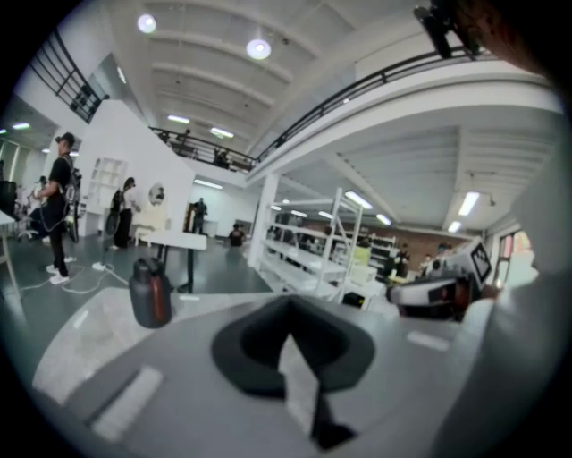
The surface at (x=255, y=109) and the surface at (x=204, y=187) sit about 14 feet from each other.
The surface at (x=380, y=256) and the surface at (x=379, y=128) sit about 19 feet from each other.
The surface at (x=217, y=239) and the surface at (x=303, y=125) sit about 17 feet from each other.
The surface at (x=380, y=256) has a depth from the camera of 17 feet.
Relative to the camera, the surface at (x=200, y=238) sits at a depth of 6 feet.
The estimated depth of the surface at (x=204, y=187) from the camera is 17 feet.
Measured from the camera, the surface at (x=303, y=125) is 9 feet away.
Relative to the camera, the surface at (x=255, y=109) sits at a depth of 16 feet.
